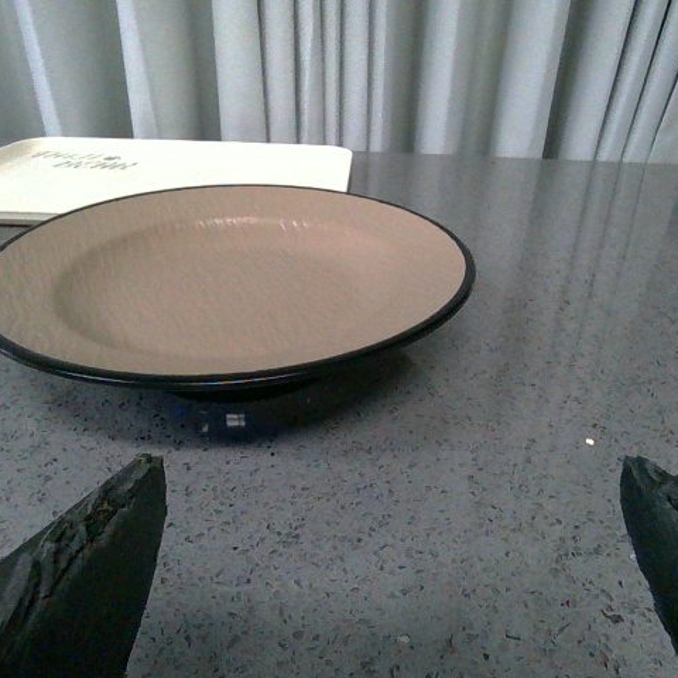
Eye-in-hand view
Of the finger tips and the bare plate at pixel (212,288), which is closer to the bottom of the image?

the finger tips

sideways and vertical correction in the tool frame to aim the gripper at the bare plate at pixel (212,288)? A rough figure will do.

left 7 centimeters; down 5 centimeters

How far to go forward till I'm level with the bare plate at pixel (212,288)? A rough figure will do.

20 centimeters

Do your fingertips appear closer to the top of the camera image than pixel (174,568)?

yes

